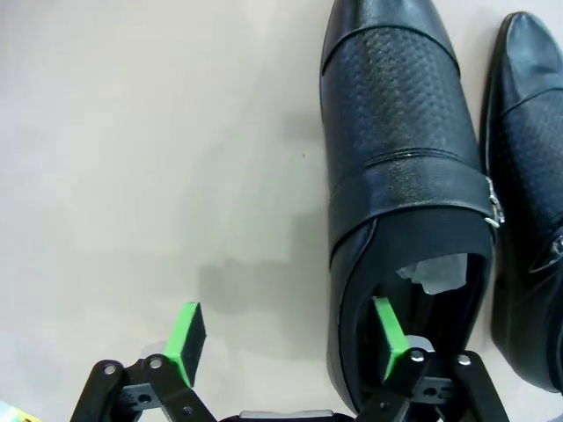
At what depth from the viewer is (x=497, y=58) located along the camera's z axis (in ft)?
0.533

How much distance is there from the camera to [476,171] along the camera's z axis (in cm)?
11.5

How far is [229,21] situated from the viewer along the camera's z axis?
0.174 metres

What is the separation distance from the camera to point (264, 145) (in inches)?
7.47

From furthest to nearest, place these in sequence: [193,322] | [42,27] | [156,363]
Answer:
[42,27], [193,322], [156,363]

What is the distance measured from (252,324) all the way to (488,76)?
9.64 inches

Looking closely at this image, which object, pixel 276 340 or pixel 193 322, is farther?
pixel 276 340

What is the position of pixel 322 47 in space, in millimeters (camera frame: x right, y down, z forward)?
(25, -106, 178)

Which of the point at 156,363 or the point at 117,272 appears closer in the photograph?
the point at 156,363

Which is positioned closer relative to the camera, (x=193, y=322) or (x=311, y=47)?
(x=193, y=322)

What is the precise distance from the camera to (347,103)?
0.451ft

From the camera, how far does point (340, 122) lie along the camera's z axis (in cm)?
14.0

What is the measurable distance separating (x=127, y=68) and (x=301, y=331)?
21.7 cm

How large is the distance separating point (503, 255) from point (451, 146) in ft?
0.420

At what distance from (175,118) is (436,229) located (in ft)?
0.529

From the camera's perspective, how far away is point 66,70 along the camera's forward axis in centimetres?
17.8

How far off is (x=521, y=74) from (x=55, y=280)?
1.216 ft

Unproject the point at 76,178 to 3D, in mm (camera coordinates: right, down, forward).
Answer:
(-145, -29, 194)

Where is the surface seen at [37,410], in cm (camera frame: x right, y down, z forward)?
(-28.9, 22.7, 24.4)

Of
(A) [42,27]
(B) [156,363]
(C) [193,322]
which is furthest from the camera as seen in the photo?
(A) [42,27]

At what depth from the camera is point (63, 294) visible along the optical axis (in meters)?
0.211

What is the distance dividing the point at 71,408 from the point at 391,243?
34.7 centimetres

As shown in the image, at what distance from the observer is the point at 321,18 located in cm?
17.3
